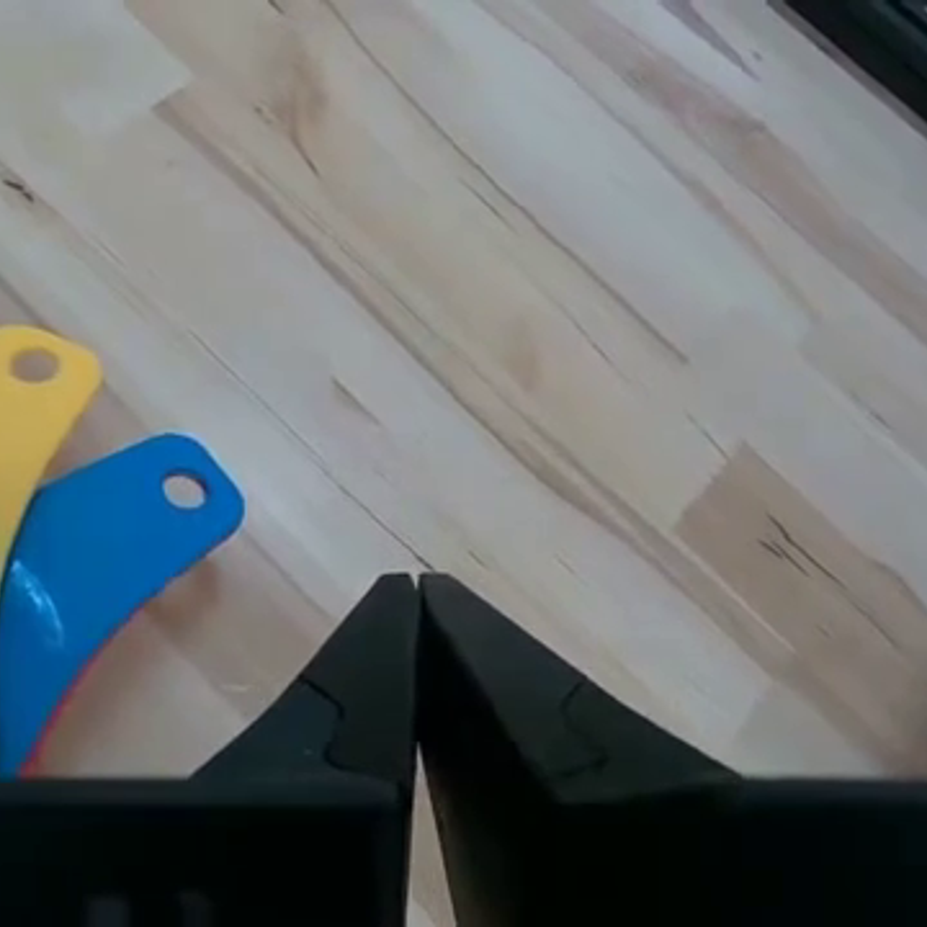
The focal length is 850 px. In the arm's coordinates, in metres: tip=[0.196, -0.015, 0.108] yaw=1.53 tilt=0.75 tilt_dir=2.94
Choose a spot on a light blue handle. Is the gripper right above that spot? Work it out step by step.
Light blue handle: pixel (109, 539)
Where the gripper would land: (313, 707)
Gap right in the picture ≈ -0.049 m
Gap up in the picture ≈ 0.027 m
Picture right, in the arm's axes = (cos(yaw), sin(yaw)) = (cos(1.53), sin(1.53)) = (0.041, 0.999)
Picture up, in the arm's axes = (-sin(yaw), cos(yaw)) = (-0.999, 0.041)
Move = gap right * picture right + gap up * picture up = -0.049 * (0.041, 0.999) + 0.027 * (-0.999, 0.041) = (-0.029, -0.048) m
Goal = tip + move = (0.196, -0.015) + (-0.029, -0.048) = (0.167, -0.063) m
Length of the move = sqrt((-0.029)^2 + (-0.048)^2) = 0.056 m
Lined up (within 0.02 m)? 0.056 >= 0.02, so no
